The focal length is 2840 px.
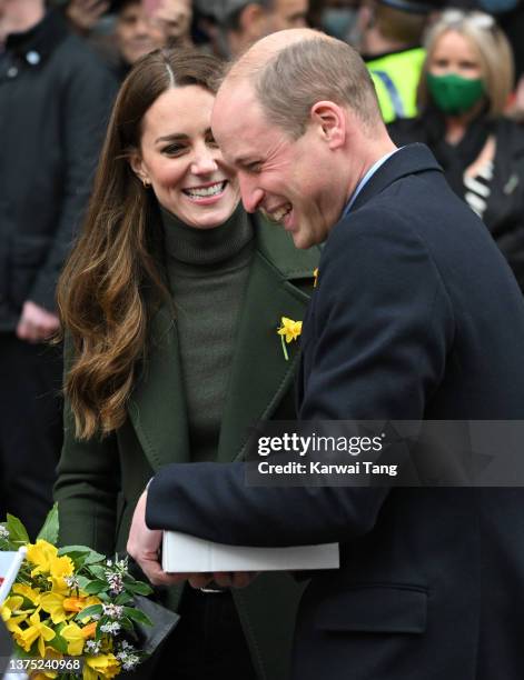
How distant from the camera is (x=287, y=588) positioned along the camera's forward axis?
6.19 meters

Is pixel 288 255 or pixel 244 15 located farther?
pixel 244 15

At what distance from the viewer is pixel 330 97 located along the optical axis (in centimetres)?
491

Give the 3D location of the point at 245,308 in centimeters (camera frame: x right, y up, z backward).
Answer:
(-4, 7, -645)

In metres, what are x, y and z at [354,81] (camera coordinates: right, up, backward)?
(0.16, 0.45, -4.97)

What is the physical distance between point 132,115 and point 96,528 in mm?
974

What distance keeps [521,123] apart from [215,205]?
506 centimetres

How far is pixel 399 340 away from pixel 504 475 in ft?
1.81

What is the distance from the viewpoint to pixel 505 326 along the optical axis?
4.81m

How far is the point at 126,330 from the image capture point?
6363 millimetres

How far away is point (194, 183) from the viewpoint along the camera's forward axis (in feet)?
21.5

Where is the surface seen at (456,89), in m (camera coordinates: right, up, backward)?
(0.78, 1.00, -11.30)

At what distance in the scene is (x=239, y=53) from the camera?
5.41 meters

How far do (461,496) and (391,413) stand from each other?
368 millimetres

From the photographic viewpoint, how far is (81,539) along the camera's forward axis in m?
6.41

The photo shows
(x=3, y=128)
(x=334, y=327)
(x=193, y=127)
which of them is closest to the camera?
(x=334, y=327)

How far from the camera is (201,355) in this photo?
654 cm

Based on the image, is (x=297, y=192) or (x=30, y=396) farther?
(x=30, y=396)

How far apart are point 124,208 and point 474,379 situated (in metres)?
2.13

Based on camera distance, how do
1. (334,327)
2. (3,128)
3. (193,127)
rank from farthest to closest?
(3,128) > (193,127) > (334,327)

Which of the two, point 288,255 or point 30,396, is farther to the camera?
point 30,396

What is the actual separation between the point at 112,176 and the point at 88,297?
34 cm

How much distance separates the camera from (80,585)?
18.1ft
